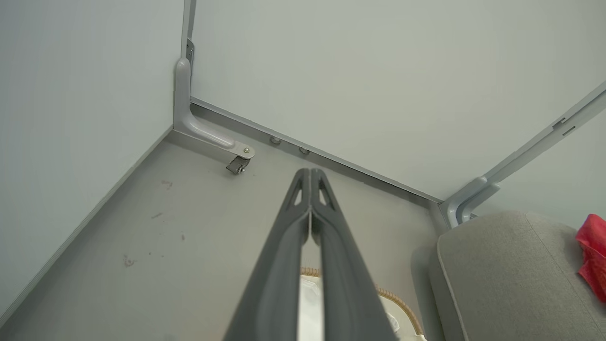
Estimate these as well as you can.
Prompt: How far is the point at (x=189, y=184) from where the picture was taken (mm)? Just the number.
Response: 574

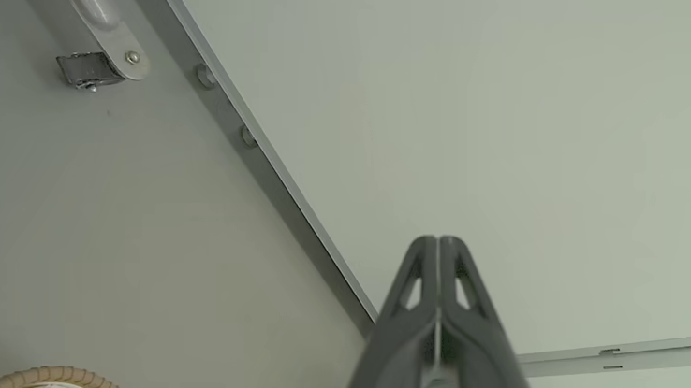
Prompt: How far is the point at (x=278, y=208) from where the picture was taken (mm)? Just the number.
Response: 829

